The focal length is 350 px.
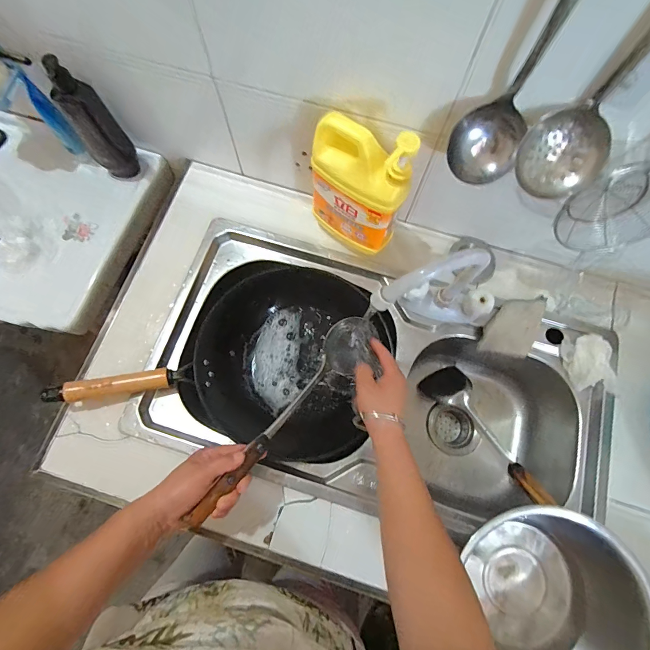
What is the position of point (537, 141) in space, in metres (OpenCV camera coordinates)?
(0.254, -0.219, 0.423)

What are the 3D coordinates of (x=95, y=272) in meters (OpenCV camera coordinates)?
(-0.424, -0.097, 0.657)

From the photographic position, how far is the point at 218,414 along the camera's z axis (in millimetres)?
576

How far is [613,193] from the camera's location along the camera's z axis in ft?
1.55

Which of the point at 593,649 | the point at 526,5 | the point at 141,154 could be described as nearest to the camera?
the point at 526,5

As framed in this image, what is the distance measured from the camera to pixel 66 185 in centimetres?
70.5

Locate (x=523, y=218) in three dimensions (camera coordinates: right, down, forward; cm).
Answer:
(33.1, -17.7, 59.0)

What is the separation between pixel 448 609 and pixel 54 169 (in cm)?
94.6

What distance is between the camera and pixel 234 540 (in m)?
0.51

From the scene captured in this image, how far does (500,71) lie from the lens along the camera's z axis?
38.0cm

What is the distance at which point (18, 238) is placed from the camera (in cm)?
64.9

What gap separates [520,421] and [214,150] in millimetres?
845

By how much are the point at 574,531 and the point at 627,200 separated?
1.518ft

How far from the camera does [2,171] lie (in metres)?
0.72

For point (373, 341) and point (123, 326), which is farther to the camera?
point (123, 326)

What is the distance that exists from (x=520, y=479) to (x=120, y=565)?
1.843ft

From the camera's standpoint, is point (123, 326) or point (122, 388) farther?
point (123, 326)

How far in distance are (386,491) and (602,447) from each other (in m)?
0.40

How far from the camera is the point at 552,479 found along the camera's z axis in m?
0.59

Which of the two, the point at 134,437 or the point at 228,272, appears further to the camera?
the point at 228,272

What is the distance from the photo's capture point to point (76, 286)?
0.65 metres

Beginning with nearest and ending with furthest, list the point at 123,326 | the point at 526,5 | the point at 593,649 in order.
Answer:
the point at 526,5 → the point at 593,649 → the point at 123,326

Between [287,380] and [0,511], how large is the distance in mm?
1278
